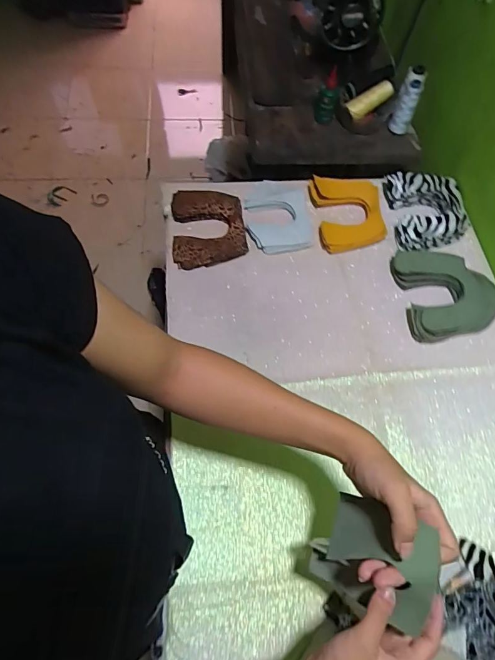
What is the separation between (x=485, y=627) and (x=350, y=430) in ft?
1.093

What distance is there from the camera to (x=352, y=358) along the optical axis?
0.666m

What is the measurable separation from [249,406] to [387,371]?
1.138 feet

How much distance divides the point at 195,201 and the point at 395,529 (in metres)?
0.641

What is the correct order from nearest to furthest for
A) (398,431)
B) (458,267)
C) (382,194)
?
1. (398,431)
2. (458,267)
3. (382,194)

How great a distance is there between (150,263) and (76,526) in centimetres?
149.7

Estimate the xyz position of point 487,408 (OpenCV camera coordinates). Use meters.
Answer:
(0.381, 0.124, 0.642)

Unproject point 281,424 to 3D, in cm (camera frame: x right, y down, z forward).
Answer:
(3.4, 9.0, 39.4)

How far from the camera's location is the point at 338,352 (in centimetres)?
67.2

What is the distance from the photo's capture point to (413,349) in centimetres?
68.2

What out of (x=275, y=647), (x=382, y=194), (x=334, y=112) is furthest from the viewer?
(x=334, y=112)

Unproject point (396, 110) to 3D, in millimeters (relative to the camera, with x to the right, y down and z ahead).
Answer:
(334, -493, 885)

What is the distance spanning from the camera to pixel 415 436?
2.017 ft

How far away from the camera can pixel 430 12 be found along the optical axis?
0.932 meters

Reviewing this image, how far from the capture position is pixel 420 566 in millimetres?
331

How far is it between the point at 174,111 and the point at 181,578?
2222mm

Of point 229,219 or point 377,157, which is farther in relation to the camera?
point 377,157

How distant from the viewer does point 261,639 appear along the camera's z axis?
0.506 metres

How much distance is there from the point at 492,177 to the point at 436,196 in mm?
101

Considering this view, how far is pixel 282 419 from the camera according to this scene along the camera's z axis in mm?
394

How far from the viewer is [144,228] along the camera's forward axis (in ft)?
5.656

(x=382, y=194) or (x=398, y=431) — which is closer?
(x=398, y=431)
